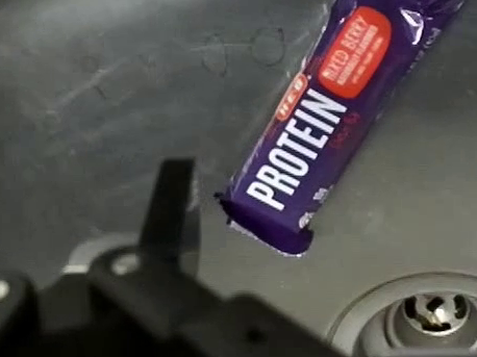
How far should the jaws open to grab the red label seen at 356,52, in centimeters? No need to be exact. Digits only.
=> 2
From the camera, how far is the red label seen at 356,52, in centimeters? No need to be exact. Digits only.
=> 30
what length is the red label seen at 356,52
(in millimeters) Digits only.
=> 36
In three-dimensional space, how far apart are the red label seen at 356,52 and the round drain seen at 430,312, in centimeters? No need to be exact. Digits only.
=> 14
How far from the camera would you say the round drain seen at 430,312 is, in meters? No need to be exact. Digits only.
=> 0.36
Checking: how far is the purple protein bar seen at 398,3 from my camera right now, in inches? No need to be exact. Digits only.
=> 11
